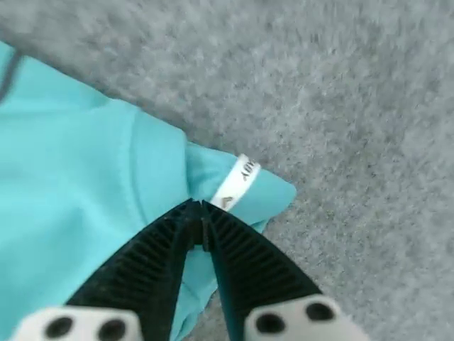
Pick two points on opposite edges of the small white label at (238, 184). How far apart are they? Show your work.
Real size ≈ 1.0 cm
Endpoints: (226, 177), (246, 190)
Apparent size = √((246 − 226)² + (190 − 177)²) = 24 px
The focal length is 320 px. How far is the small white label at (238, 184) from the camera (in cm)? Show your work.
Distance = focal length × real size / apparent size = 320 × 1.0 / 24 = 13.3 cm
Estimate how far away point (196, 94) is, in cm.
14.0
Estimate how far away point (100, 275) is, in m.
0.090
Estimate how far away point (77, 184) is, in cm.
12.8
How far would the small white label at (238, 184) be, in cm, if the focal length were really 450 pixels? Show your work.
Distance = focal length × real size / apparent size = 450 × 1.0 / 24 = 18.8 cm
